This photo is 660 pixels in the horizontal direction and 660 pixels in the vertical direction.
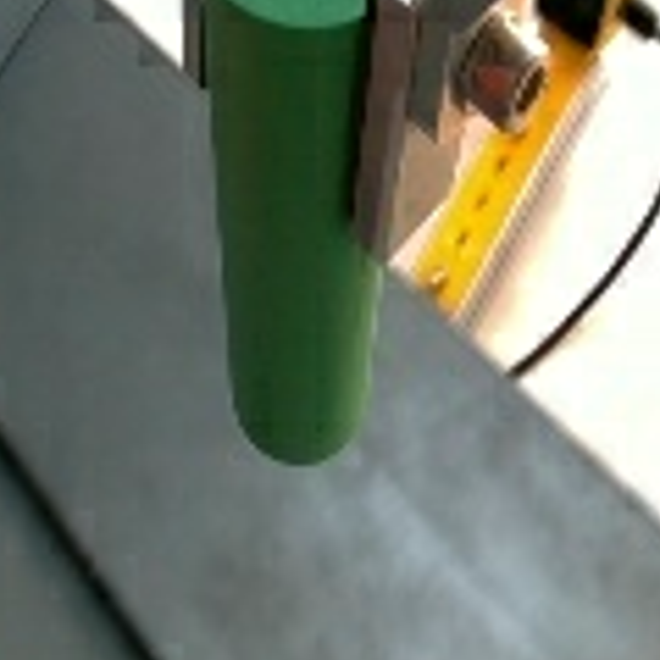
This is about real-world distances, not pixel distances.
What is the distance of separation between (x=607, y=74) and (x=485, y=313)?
129mm

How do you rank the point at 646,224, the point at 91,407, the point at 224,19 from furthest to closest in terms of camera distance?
the point at 646,224
the point at 91,407
the point at 224,19

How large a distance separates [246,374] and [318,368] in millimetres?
17

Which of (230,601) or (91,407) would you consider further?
(91,407)

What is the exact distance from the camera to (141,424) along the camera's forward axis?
0.403 m

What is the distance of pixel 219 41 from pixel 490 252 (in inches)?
16.08

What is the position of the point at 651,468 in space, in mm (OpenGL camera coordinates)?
(177, -57, -498)

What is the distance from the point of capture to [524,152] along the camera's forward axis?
50.6 cm

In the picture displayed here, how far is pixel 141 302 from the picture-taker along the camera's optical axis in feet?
1.440

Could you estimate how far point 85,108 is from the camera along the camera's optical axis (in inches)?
19.92

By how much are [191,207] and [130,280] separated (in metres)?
0.050

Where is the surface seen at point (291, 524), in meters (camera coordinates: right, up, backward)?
(-0.018, -0.064, -0.386)

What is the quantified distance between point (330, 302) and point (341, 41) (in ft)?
0.146

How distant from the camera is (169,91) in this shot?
0.518 meters

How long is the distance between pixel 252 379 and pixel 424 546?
0.754ft

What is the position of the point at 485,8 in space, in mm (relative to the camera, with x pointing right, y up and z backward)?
(19, 30, -107)

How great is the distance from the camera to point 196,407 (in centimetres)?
41.1

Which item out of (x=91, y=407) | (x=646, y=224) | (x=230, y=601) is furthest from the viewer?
(x=646, y=224)

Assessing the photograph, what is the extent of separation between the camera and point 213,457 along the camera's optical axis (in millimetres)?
398

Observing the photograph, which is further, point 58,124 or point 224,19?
point 58,124

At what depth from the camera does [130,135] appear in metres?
0.497

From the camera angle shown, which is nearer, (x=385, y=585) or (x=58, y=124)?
(x=385, y=585)

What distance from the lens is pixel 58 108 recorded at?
504 millimetres
